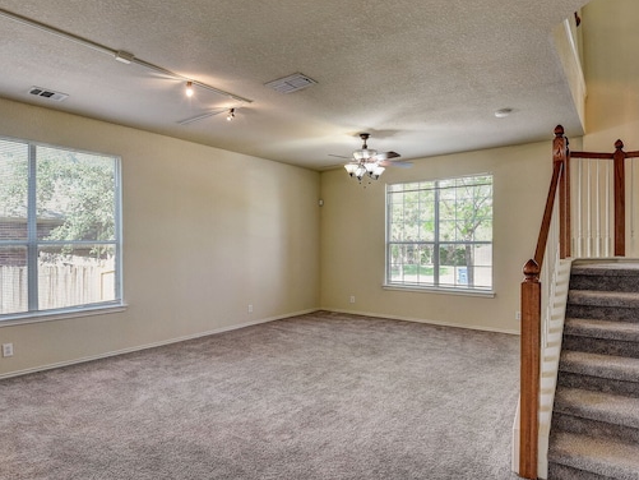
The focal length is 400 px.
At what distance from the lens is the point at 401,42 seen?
281 centimetres

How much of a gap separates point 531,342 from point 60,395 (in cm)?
370

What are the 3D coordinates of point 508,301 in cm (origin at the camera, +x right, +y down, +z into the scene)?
(271, 89, 573)

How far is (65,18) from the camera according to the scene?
254 centimetres

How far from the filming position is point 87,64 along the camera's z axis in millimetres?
3168

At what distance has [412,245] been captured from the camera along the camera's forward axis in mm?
6771

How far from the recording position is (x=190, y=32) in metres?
2.69

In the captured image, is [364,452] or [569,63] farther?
[569,63]

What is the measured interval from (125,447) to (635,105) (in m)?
6.45

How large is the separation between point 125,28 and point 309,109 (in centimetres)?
191

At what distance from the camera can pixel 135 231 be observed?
197 inches

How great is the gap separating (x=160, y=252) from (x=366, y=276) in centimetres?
353

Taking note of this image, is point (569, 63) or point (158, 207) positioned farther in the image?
point (158, 207)

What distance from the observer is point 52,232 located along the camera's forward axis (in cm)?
436

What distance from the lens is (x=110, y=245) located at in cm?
482

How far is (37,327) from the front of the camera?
4.16 meters

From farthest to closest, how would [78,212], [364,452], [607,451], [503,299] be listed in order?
[503,299], [78,212], [364,452], [607,451]

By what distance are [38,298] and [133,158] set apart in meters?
1.88

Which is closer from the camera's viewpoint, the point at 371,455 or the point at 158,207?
the point at 371,455

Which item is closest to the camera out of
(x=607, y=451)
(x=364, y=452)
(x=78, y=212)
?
(x=607, y=451)

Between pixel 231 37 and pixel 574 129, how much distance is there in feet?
14.1

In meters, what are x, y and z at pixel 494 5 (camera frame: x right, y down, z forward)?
(1.03, -1.38, 2.38)

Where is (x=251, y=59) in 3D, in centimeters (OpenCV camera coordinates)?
(-51, -136, 307)
